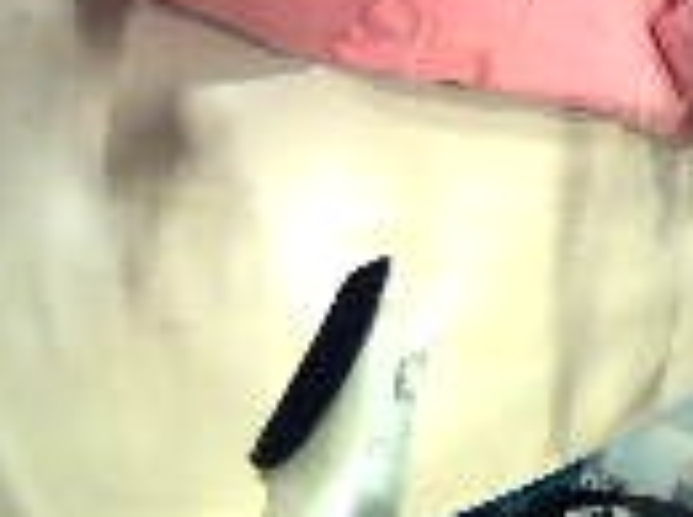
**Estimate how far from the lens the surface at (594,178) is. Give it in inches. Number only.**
10.2

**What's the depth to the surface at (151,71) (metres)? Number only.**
0.163

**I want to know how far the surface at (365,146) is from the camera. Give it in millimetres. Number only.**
202

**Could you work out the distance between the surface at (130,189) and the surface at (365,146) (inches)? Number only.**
4.5

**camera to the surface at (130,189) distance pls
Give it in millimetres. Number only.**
176

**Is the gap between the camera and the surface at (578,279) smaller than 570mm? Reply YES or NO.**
YES

